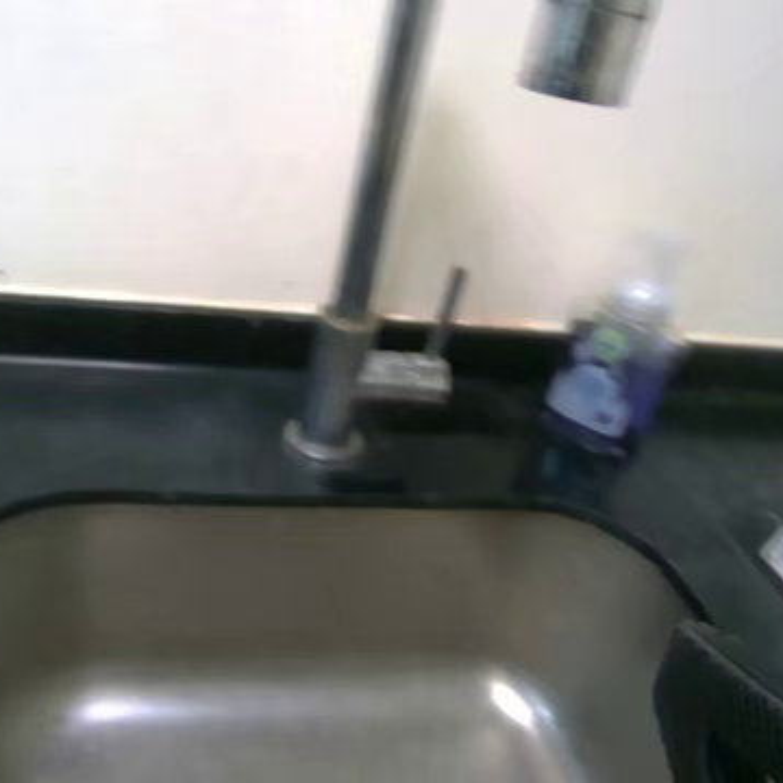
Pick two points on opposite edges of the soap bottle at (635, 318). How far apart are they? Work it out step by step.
True size ≈ 15.3 cm
Edges: (579, 444), (671, 239)
Size in the image = √((671 − 579)² + (444 − 239)²) = 225 px
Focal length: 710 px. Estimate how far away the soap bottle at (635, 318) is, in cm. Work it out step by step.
Depth = focal length × true size ÷ size in the image = 710 × 15.3 ÷ 225 = 48.3 cm
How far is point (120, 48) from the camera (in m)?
0.423
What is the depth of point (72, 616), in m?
0.453
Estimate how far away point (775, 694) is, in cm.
7.5
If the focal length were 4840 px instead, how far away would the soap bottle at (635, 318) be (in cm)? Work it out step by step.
Depth = focal length × true size ÷ size in the image = 4840 × 15.3 ÷ 225 = 329.1 cm
